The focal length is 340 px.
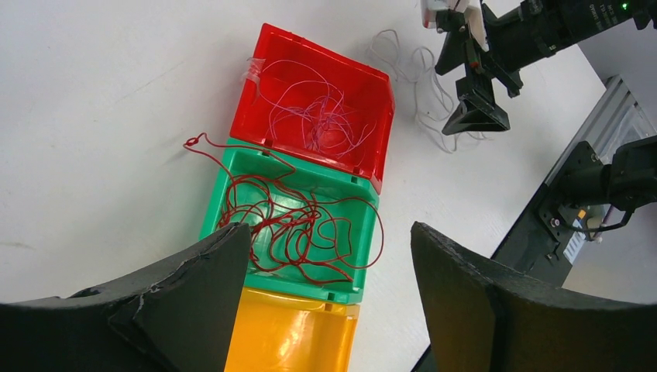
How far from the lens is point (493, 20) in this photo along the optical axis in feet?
1.096

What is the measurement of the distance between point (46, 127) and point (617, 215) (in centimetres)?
80.2

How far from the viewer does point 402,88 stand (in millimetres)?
466

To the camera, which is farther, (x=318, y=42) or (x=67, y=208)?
(x=318, y=42)

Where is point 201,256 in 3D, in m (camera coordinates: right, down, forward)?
(-0.039, 0.020, 0.100)

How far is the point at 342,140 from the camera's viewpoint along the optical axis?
0.406 metres

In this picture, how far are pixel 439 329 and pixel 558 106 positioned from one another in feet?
2.075

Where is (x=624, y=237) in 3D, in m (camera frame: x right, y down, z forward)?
(0.534, 0.088, 0.609)

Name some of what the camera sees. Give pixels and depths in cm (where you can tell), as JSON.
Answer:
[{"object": "green bin", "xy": [342, 288]}, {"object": "red bin", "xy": [256, 117], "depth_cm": 32.8}]

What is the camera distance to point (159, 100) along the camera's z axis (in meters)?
0.346

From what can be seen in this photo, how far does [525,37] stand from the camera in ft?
1.035

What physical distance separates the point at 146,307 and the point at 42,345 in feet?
0.067

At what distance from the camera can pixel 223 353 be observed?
0.380 feet

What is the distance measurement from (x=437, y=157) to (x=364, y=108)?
0.137 meters

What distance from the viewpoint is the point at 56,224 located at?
0.299 metres

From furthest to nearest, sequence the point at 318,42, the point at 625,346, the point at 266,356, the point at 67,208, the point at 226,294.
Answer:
the point at 318,42 → the point at 266,356 → the point at 67,208 → the point at 226,294 → the point at 625,346

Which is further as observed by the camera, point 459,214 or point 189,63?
point 459,214

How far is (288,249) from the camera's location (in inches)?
14.38
